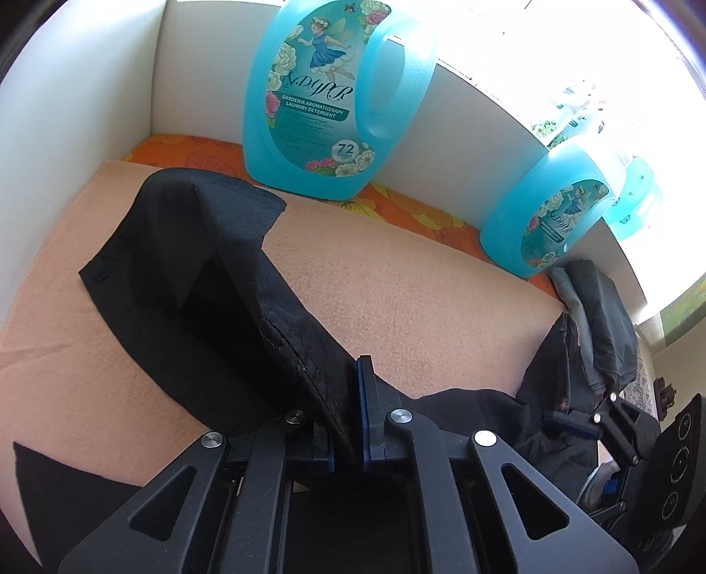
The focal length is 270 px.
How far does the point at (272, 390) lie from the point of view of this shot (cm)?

approximately 14.4 cm

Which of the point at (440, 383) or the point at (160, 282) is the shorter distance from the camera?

the point at (160, 282)

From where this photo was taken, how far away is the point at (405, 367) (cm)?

approximately 21.1 cm

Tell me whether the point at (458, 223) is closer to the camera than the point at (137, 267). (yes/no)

no

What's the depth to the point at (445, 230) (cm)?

approximately 35.3 cm

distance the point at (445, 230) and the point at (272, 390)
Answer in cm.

approximately 31.0 cm

